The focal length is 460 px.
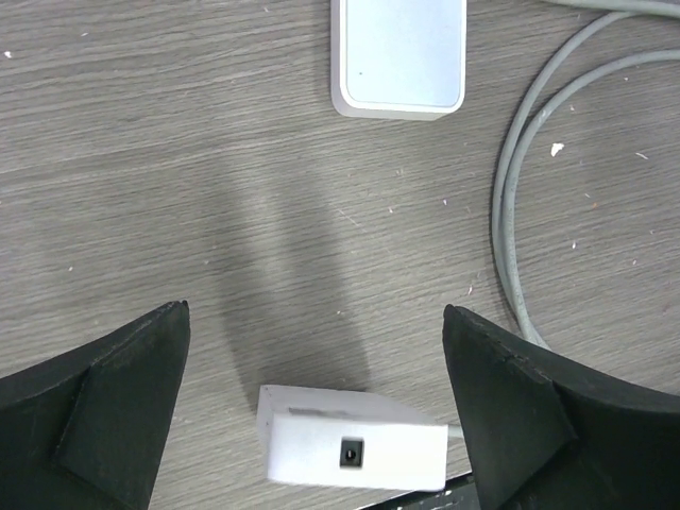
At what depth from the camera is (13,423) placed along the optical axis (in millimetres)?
62

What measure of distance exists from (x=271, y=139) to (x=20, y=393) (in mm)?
196

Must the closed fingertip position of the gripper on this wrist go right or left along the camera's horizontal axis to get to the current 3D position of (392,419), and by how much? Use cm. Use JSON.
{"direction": "right", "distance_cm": 2.8}

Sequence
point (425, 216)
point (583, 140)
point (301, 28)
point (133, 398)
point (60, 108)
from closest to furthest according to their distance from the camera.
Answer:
point (133, 398), point (60, 108), point (301, 28), point (425, 216), point (583, 140)

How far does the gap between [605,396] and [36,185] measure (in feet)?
0.819

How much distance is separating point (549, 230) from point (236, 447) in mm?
232

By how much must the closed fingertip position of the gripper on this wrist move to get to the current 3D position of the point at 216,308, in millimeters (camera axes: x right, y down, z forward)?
(-59, 10, 98)

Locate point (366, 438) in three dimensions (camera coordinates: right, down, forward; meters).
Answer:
(0.009, 0.065, 0.163)

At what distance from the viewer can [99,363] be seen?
89 mm

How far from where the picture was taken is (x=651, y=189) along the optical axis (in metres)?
0.312

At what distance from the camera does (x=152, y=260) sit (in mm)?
237

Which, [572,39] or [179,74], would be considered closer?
[179,74]

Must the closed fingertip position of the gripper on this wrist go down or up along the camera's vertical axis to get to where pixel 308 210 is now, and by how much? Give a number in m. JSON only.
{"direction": "up", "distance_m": 0.043}

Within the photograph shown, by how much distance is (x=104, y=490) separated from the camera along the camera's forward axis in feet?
0.292

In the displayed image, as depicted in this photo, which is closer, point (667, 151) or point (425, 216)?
point (425, 216)

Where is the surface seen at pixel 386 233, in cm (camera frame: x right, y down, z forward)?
(2.6, -1.3, 26.8)

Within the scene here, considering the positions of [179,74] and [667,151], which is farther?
[667,151]

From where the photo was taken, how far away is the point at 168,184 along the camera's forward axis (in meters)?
0.237

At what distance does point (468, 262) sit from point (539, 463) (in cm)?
20.4

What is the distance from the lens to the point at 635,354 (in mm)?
318

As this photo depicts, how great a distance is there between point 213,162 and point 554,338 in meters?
0.238

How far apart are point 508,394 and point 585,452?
2.8 cm

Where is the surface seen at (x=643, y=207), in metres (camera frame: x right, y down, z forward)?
(0.202, -0.031, 0.311)

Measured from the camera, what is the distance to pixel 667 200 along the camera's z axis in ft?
1.035

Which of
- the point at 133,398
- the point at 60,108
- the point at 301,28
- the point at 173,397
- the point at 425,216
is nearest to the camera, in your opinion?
the point at 133,398

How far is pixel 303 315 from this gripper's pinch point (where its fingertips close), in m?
0.112

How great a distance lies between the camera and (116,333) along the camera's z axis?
4.37 inches
